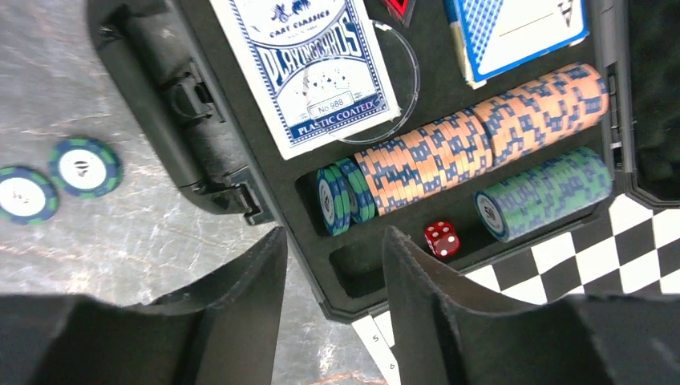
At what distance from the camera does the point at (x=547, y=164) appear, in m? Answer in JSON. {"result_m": 0.210}
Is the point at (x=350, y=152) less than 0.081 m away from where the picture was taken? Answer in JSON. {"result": false}
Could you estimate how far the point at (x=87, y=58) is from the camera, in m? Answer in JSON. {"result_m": 0.207}
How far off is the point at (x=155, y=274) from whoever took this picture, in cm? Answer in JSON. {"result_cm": 26.0}
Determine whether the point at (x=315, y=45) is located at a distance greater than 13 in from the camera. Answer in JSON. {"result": false}
